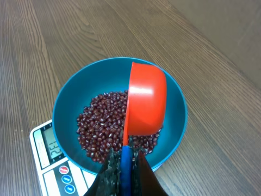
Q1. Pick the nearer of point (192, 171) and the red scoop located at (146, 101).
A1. the red scoop located at (146, 101)

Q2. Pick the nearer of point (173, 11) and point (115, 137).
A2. point (115, 137)

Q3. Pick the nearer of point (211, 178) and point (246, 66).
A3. point (211, 178)

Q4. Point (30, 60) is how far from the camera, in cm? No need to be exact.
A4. about 40 cm

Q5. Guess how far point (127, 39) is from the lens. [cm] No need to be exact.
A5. about 44 cm

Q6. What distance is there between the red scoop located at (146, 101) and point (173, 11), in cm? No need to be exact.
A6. about 47 cm

